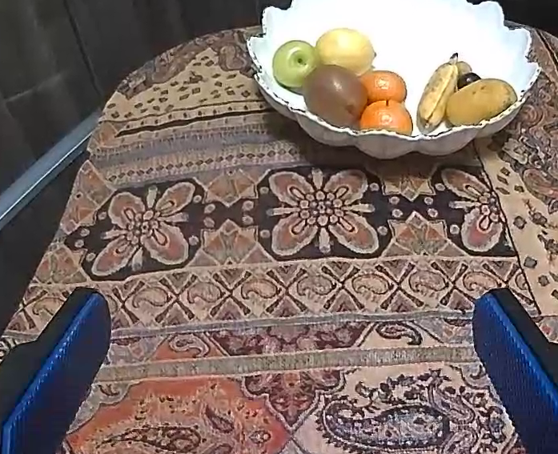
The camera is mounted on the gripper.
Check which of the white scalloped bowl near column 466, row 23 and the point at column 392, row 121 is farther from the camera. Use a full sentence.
Of the white scalloped bowl near column 466, row 23 and the point at column 392, row 121, the one sitting further away is the white scalloped bowl near column 466, row 23.
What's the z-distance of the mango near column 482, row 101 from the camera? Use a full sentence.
The camera is separated from the mango near column 482, row 101 by 38.6 cm.
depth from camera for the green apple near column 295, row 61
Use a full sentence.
The green apple near column 295, row 61 lies at roughly 45.2 cm from the camera.
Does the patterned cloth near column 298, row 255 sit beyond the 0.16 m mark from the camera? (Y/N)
Y
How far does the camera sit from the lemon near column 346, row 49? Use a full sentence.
Measured from the camera, the lemon near column 346, row 49 is 45.9 cm away.
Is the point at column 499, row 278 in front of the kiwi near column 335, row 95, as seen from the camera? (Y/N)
Y
